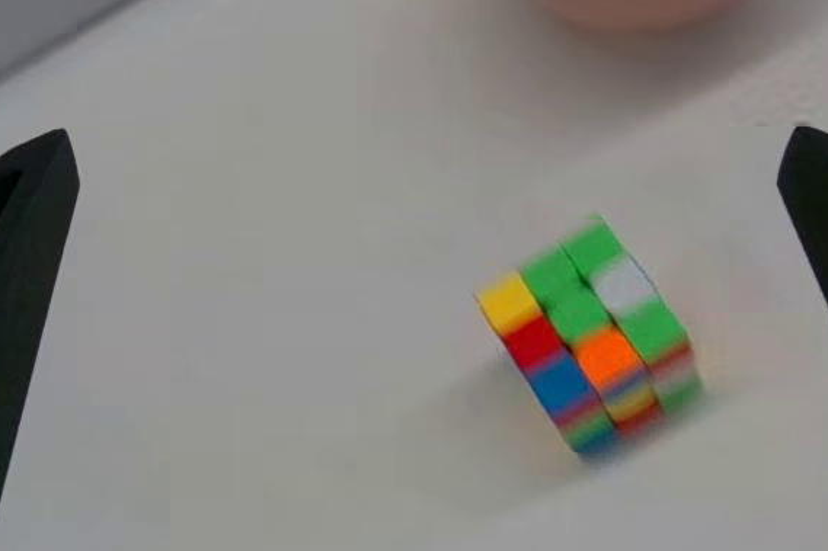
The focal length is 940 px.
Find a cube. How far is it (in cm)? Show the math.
Pixel: (585, 324)
Edge pixels: (529, 386), (661, 298)
Apparent size = sqrt((661 - 529)^2 + (386 - 298)^2) = 159 px
True size: about 5.4 cm
Distance from the camera = focal length * true size / apparent size = 940 * 5.4 / 159 = 31.9 cm
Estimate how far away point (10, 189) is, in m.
0.10
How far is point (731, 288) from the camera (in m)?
0.36
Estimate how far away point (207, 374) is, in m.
0.44
